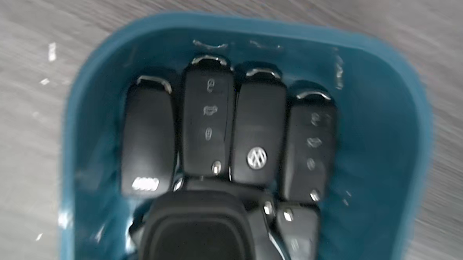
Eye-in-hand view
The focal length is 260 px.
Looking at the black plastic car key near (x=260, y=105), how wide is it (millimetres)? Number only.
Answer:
31
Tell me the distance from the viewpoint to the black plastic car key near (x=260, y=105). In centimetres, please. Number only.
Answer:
15.5
